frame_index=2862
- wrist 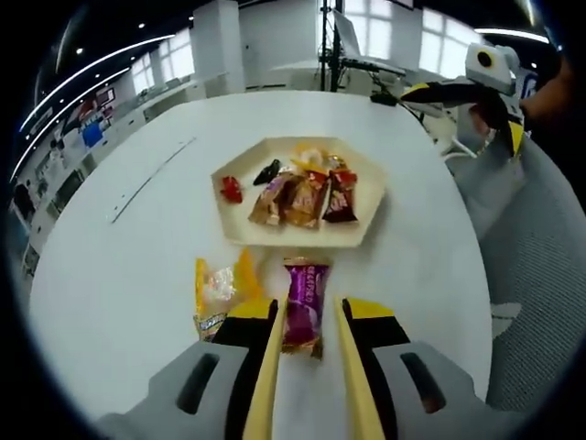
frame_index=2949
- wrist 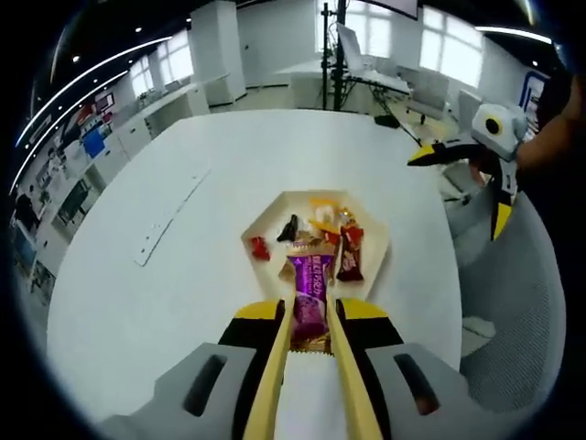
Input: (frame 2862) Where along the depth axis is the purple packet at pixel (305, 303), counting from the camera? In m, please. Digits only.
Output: 0.140
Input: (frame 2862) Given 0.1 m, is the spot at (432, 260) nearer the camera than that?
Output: No.
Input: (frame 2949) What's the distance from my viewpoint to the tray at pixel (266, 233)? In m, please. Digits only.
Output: 0.314
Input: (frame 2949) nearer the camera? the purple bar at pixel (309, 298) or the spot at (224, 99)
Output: purple bar at pixel (309, 298)
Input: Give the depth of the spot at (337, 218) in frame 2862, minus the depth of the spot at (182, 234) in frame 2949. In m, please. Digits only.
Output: -0.130
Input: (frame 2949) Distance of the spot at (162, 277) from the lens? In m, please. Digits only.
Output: 0.266
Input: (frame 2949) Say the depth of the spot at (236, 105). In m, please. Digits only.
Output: 3.175
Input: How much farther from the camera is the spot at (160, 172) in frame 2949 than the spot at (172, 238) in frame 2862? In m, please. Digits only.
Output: 0.288
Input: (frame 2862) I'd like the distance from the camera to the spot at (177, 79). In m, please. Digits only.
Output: 2.736
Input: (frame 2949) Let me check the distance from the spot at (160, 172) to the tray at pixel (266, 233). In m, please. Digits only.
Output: 0.483
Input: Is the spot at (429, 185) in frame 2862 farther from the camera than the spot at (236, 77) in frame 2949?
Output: No.
